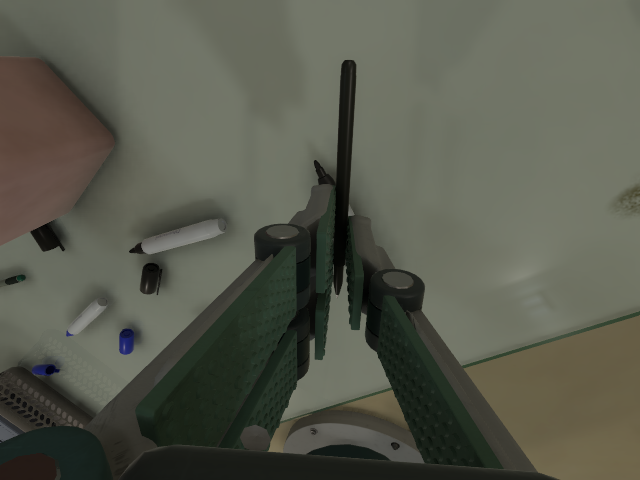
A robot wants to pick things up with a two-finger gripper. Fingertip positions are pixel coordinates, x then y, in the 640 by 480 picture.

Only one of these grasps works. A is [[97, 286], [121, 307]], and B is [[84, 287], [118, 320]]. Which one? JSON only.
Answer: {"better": "B", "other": "off_balance"}

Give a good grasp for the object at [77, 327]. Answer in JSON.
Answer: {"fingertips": [[78, 305], [101, 325]]}

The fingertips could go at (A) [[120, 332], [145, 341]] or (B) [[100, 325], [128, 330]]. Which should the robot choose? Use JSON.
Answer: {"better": "A", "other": "finger_hits_object"}

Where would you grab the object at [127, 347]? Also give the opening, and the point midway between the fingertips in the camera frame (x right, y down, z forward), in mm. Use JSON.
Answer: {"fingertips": [[113, 329], [152, 344]], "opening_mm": 58, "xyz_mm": [-241, 125, 434]}

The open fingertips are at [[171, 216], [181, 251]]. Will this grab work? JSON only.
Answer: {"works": true}

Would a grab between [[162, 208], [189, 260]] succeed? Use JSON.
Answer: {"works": true}

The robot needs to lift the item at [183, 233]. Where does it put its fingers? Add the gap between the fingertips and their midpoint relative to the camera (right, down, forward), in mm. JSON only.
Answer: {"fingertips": [[168, 217], [188, 251]], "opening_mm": 38, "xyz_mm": [-138, -5, 328]}

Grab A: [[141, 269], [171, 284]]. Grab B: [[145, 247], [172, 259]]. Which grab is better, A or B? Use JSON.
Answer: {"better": "A", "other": "misses"}

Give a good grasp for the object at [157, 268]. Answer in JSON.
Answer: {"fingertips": [[133, 261], [179, 285]]}

